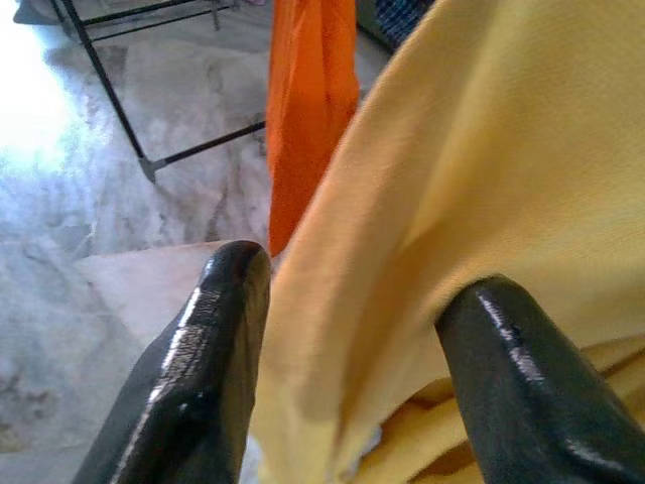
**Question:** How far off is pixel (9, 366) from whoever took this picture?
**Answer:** roughly 731 mm

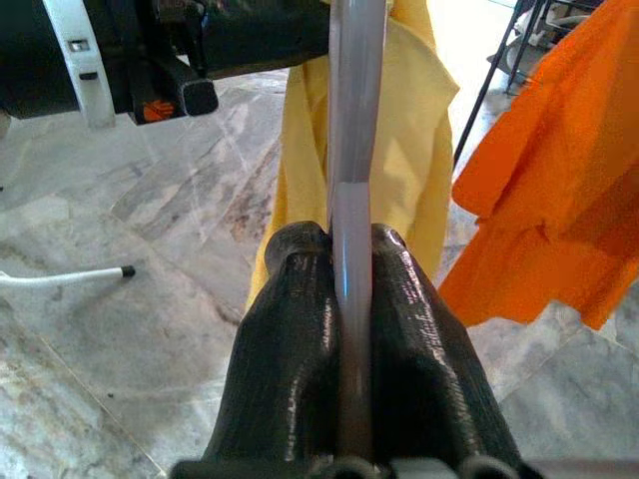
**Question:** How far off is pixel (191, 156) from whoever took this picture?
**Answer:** roughly 1249 mm

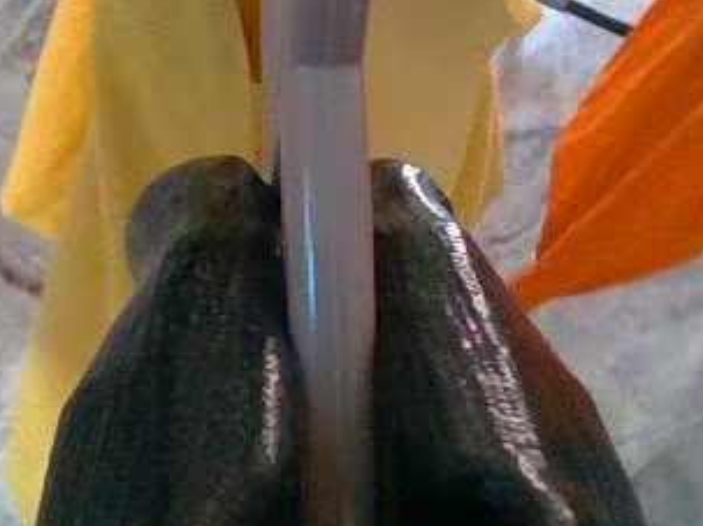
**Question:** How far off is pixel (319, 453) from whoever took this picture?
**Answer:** roughly 65 mm

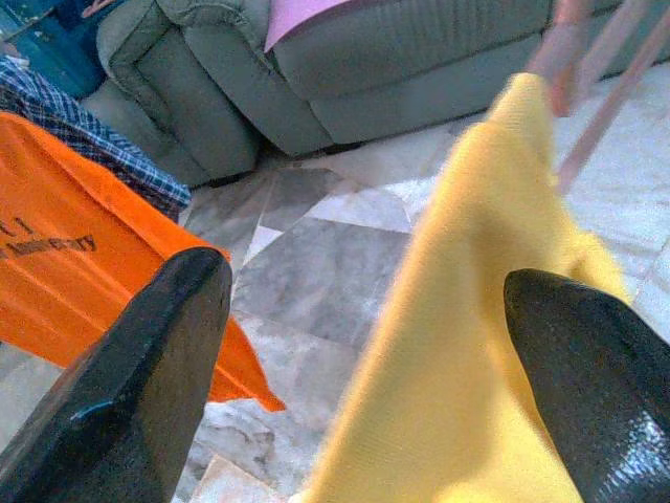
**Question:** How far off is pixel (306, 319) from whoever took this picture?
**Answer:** roughly 1000 mm

